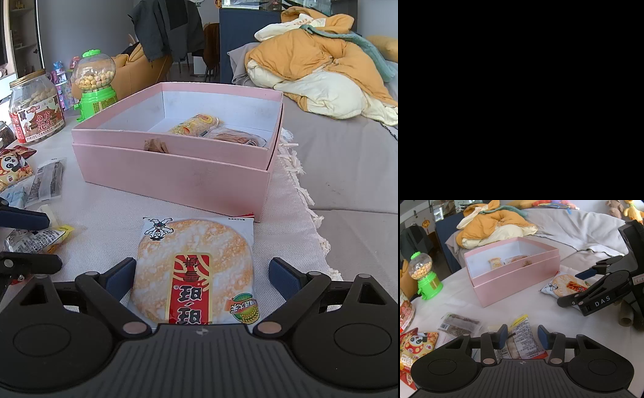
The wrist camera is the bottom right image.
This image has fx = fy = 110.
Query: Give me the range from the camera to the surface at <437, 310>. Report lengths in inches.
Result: 8.8 in.
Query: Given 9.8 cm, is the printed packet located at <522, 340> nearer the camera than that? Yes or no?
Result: No.
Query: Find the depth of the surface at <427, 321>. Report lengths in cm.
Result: 20.1 cm.
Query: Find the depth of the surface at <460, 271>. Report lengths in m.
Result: 0.361 m.
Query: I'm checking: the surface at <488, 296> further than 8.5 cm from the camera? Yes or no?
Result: Yes.
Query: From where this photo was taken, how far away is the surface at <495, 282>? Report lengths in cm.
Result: 19.7 cm.
